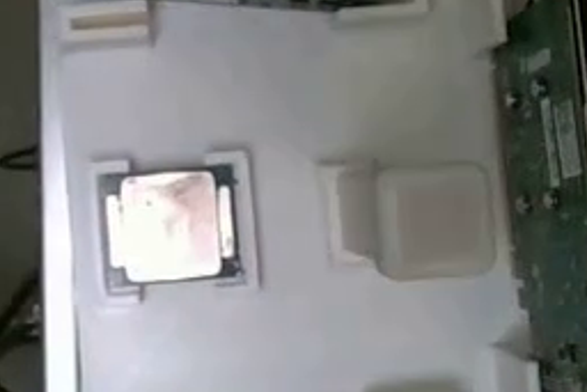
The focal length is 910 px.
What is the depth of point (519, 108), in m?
0.345
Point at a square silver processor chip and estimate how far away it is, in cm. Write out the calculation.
Position in the image: (170, 221)
Edges: (106, 231), (232, 221)
Size in the image = √((232 − 106)² + (231 − 221)²) = 126 px
True size ≈ 5.0 cm
Distance = focal length × true size / size in the image = 910 × 5.0 / 126 = 36.1 cm
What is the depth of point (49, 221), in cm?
37.6
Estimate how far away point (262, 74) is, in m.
0.373
